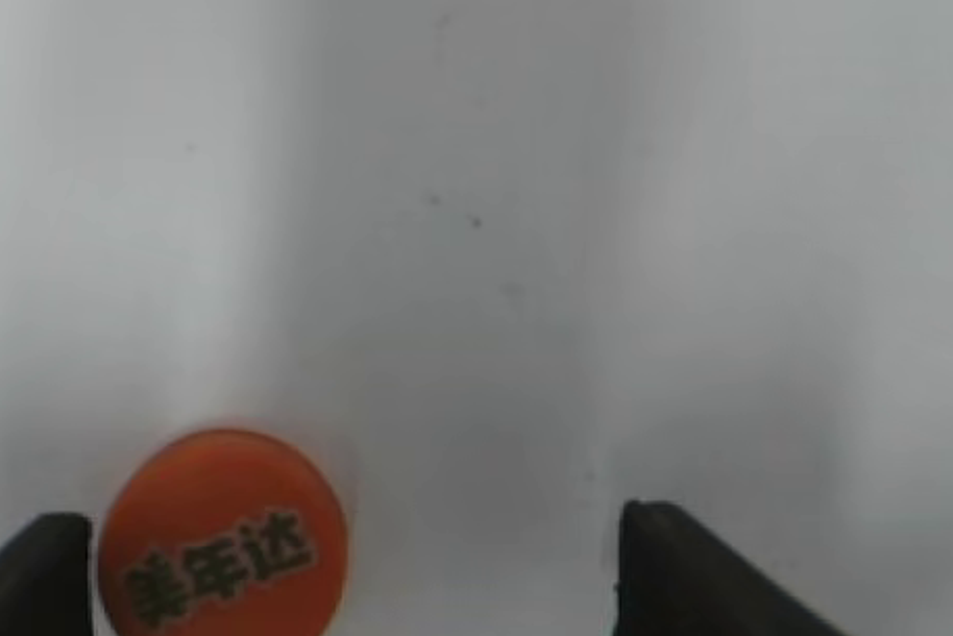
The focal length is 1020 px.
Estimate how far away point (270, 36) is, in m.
0.119
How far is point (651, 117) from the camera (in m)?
0.120
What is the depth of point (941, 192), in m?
0.121
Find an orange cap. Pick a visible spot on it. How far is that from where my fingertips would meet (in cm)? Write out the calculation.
Where the fingertips would meet: pixel (359, 589), depth ≈ 12.1 cm
Orange cap: pixel (224, 539), depth ≈ 11.0 cm
Ahead = object depth - fingertip depth = 11.0 - 12.1 = -1.1 cm
Right of the fingertips ≈ -1.4 cm
Down from the fingertips ≈ -0.8 cm
Distance = √(ahead² + right² + down²) = √((-1.1)² + (-1.4)² + (-0.8)²) = 2.0 cm
